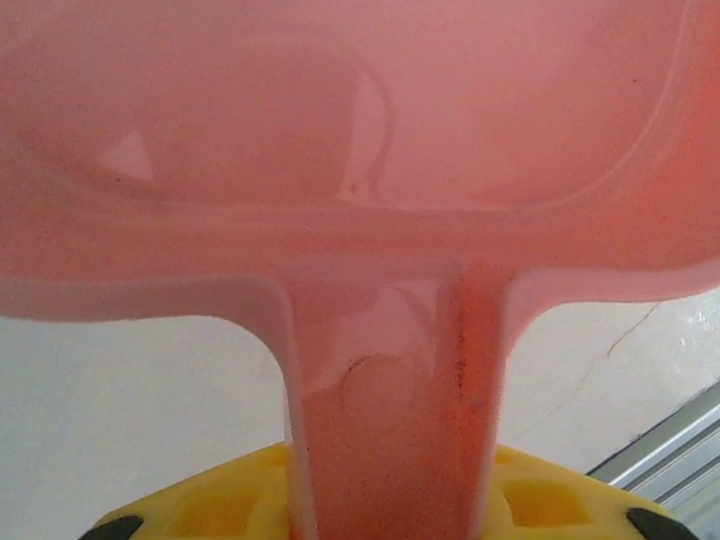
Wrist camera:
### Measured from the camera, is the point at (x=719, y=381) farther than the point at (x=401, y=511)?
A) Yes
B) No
A

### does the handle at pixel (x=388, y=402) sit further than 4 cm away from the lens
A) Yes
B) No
A

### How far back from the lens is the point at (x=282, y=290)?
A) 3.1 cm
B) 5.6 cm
B

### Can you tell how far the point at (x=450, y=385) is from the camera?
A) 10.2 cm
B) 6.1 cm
B

